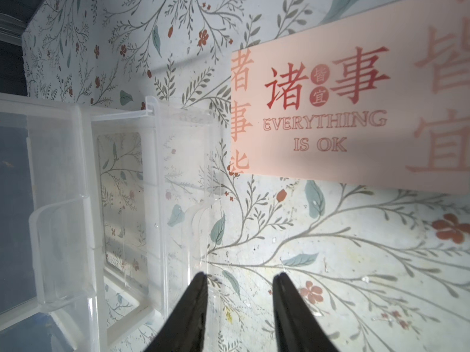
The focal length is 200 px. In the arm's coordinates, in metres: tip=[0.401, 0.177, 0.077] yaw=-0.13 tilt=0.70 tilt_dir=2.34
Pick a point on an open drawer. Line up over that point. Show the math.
Open drawer: at (121, 195)
Spot straight below the gripper: (292, 238)
Error right in the picture ~ -0.248 m
Error up in the picture ~ 0.005 m
Picture right, in the arm's axes = (cos(yaw), sin(yaw)) = (cos(-0.13), sin(-0.13)) = (0.992, -0.130)
Picture up, in the arm's axes = (-sin(yaw), cos(yaw)) = (0.130, 0.992)
Move = error right * picture right + error up * picture up = -0.248 * (0.992, -0.130) + 0.005 * (0.130, 0.992) = (-0.245, 0.037) m
Target = tip + move = (0.401, 0.177) + (-0.245, 0.037) = (0.156, 0.214) m
Distance to move = sqrt((-0.245)**2 + 0.037**2) = 0.248 m
Lined up before the move (within 0.02 m)? 0.248 >= 0.02, so no
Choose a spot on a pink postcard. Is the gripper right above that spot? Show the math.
Pink postcard: at (352, 112)
Spot straight below the gripper: (292, 238)
Error right in the picture ~ 0.038 m
Error up in the picture ~ 0.083 m
Picture right, in the arm's axes = (cos(yaw), sin(yaw)) = (cos(-0.13), sin(-0.13)) = (0.992, -0.130)
Picture up, in the arm's axes = (-sin(yaw), cos(yaw)) = (0.130, 0.992)
Move = error right * picture right + error up * picture up = 0.038 * (0.992, -0.130) + 0.083 * (0.130, 0.992) = (0.048, 0.077) m
Target = tip + move = (0.401, 0.177) + (0.048, 0.077) = (0.449, 0.254) m
Distance to move = sqrt(0.048**2 + 0.077**2) = 0.091 m
Lined up (within 0.02 m)? 0.091 >= 0.02, so no
